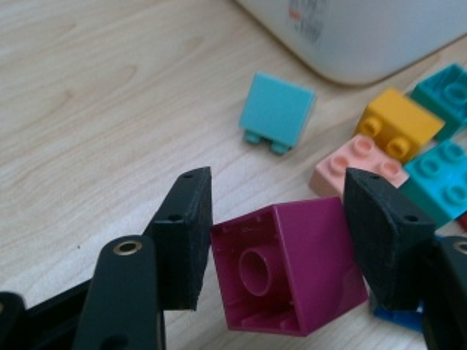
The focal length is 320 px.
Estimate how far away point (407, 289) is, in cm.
7.3
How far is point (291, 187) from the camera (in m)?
0.16
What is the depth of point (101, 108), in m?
0.19
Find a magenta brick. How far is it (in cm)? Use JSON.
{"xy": [279, 270], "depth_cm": 8.1}
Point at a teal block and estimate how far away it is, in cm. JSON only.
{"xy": [279, 101], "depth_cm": 15.8}
